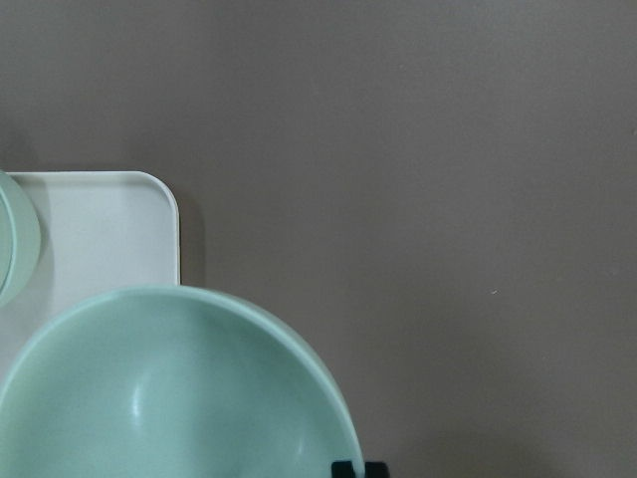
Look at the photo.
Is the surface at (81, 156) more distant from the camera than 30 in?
no
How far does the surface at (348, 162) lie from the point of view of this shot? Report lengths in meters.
approx. 0.337 m
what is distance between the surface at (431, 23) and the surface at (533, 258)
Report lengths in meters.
approx. 0.178 m
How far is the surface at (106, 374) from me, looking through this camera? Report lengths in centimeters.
approx. 19.8 cm
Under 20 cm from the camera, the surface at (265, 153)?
no
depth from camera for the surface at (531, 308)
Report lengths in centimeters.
approx. 32.2 cm
